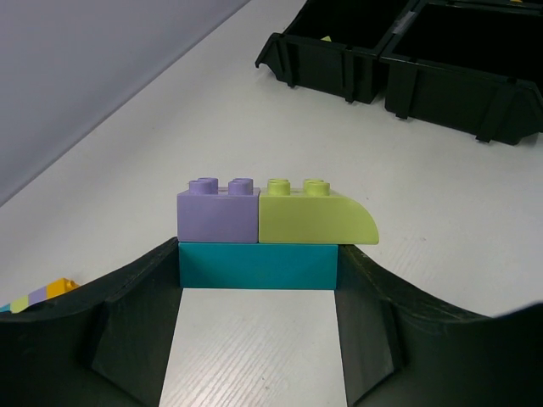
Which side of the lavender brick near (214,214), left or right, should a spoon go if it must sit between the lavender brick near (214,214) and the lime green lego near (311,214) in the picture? right
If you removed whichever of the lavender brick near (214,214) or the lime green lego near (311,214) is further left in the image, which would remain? the lime green lego
